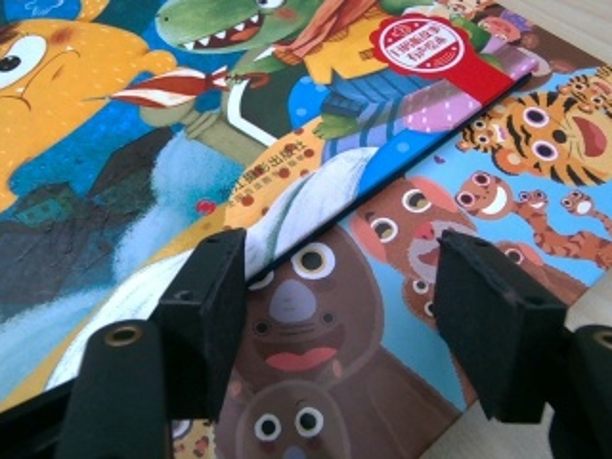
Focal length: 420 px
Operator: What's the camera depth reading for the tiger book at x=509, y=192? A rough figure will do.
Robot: Estimated at 128 mm.
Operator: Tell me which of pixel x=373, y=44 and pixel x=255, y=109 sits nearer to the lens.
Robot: That would be pixel x=255, y=109.
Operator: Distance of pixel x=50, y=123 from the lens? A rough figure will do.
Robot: Around 124 mm.
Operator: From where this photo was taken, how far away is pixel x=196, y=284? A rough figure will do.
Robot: Roughly 69 mm.
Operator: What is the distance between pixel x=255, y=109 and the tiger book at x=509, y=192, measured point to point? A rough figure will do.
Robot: Roughly 83 mm.
